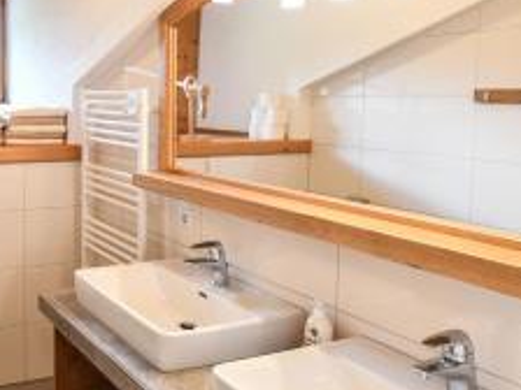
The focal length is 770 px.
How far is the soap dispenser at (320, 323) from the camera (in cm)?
191.5
